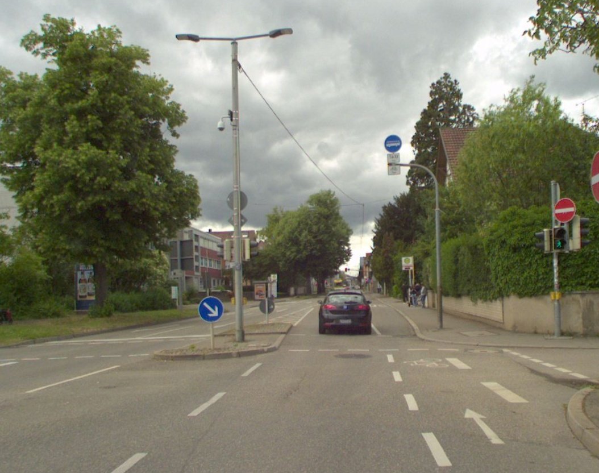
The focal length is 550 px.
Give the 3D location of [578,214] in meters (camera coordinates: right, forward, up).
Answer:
(6.96, 13.54, 0.51)

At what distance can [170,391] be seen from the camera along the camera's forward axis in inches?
325

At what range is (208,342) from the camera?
51.8ft

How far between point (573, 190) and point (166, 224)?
23.6 metres

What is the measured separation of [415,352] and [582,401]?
20.1 ft

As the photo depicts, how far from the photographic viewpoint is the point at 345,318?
16877 mm

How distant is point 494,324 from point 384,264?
4840cm

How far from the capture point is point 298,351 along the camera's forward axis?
42.9 feet

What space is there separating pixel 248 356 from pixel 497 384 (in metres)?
5.88

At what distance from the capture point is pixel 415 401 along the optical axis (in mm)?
7072

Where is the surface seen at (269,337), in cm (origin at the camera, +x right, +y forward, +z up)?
(-87, 1638, -302)

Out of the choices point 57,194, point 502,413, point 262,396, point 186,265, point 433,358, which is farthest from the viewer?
point 186,265

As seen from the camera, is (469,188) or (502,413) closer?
(502,413)

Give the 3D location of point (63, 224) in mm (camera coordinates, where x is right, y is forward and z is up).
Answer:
(-10804, 25912, 483)

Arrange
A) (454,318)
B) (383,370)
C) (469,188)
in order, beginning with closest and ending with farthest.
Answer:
(383,370), (469,188), (454,318)

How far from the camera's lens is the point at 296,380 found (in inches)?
353

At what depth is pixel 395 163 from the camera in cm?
1881

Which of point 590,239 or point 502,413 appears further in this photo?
point 590,239

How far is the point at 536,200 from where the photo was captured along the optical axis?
18.1 m

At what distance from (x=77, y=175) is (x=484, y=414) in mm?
21968

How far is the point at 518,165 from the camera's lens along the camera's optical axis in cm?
1844

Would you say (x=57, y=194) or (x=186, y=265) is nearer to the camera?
(x=57, y=194)

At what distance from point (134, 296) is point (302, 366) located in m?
32.1
